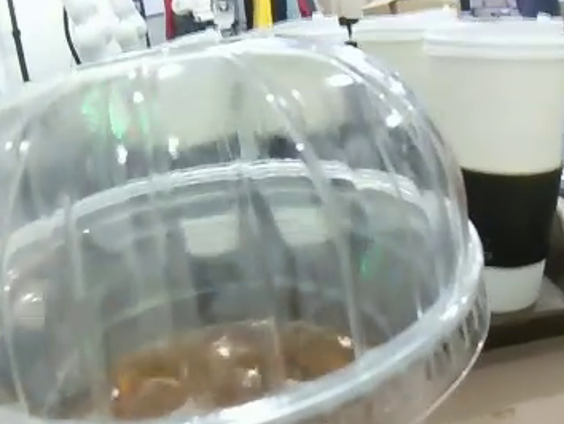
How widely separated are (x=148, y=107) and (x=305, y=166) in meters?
0.023

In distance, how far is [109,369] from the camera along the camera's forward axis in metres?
0.072

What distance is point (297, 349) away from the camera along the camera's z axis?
0.247 feet

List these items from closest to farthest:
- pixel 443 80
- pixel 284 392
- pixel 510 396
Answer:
1. pixel 284 392
2. pixel 510 396
3. pixel 443 80

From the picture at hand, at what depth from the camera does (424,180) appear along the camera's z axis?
0.284 ft

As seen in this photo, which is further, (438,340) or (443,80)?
(443,80)

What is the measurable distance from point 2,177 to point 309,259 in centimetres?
4.5

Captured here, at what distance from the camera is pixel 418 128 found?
0.089m

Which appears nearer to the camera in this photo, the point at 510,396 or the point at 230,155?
the point at 230,155

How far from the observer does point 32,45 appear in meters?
2.183

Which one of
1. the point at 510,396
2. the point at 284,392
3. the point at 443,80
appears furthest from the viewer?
the point at 443,80

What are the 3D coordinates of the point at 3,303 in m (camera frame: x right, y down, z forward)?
(-0.038, 0.012, 0.073)

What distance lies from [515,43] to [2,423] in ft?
0.915

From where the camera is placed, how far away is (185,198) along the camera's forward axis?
0.077 meters

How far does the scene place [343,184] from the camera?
81mm

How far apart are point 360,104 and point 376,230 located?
0.020 metres

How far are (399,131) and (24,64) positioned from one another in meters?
2.421

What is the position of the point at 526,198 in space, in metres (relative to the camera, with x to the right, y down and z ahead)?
(0.135, -0.010, 0.302)

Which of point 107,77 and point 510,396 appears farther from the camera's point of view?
point 510,396

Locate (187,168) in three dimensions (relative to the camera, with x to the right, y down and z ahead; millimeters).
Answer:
(-13, -6, 77)

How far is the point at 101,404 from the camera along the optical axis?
0.071 m

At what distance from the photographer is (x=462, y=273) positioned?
86mm

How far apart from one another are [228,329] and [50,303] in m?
0.024
